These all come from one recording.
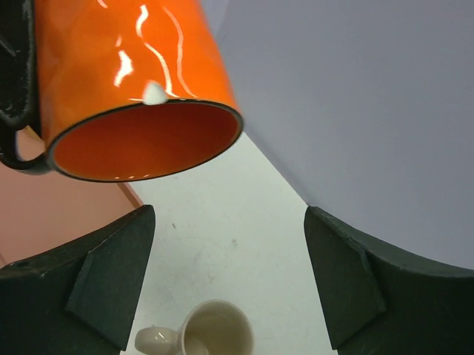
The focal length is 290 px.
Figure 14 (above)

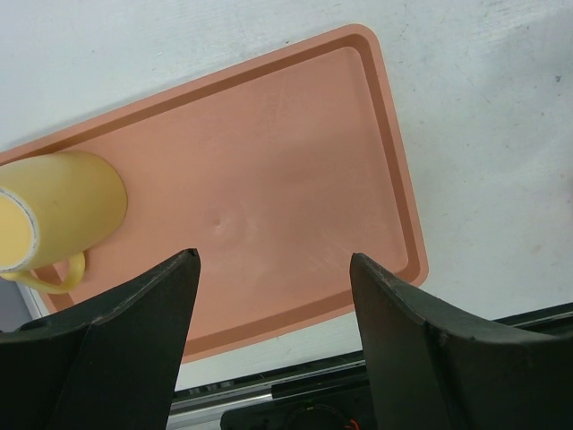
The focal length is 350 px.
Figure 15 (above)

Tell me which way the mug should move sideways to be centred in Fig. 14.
right
